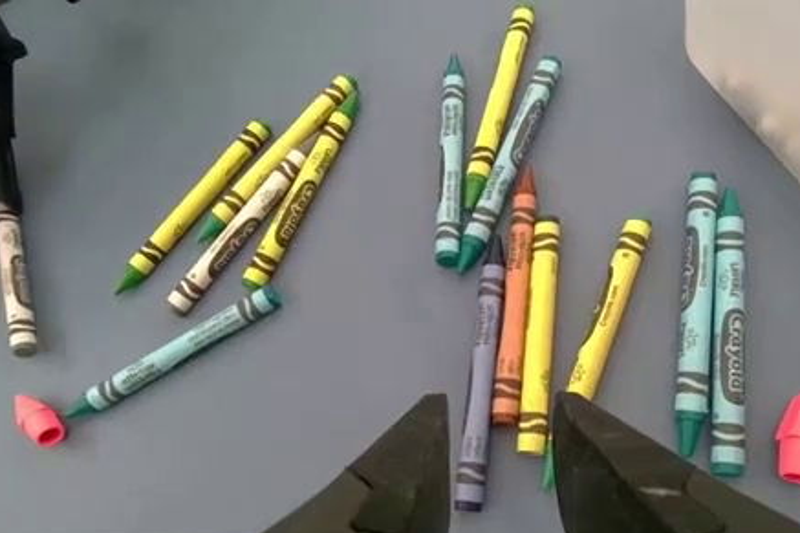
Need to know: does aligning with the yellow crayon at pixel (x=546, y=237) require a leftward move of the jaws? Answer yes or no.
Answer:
no
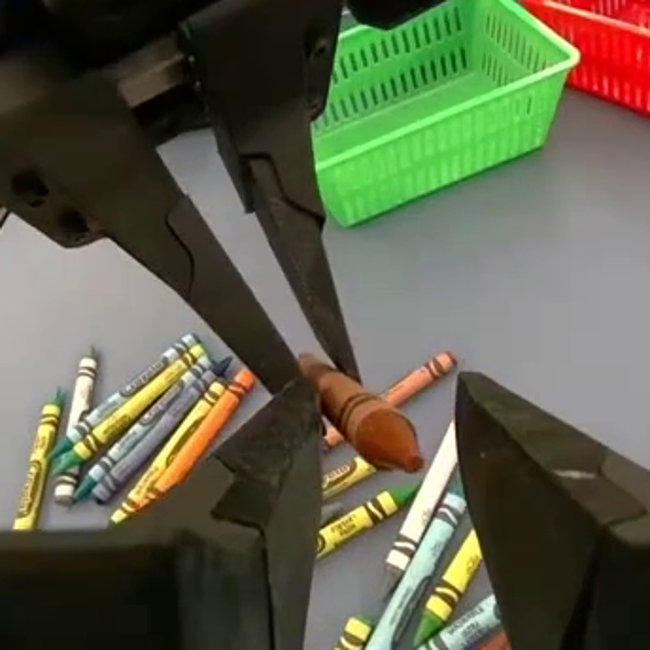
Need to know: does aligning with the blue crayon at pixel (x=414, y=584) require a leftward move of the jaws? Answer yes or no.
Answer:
no
